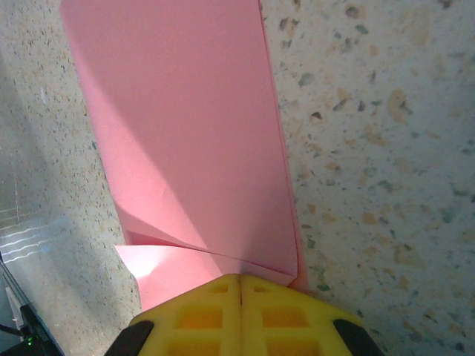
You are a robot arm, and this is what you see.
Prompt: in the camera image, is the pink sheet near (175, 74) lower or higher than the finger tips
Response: Higher.

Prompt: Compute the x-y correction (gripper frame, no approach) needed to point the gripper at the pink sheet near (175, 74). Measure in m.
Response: 0.02 meters to the left, then 0.06 meters up.

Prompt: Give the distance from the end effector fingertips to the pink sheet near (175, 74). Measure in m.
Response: 0.07 meters.

